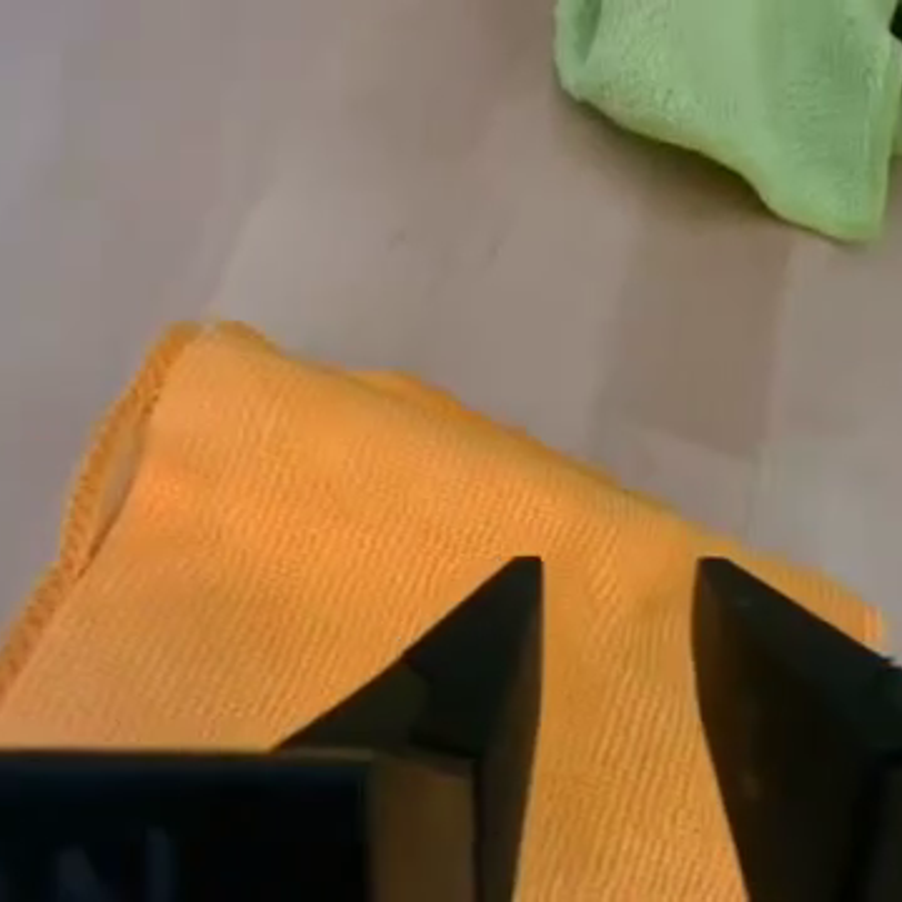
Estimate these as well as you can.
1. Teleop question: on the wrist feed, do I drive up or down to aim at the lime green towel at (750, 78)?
up
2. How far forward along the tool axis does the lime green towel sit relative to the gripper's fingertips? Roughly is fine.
0.16 m
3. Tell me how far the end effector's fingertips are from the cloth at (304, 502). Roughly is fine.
0.08 m
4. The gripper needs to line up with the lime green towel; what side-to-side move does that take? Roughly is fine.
right 0.05 m
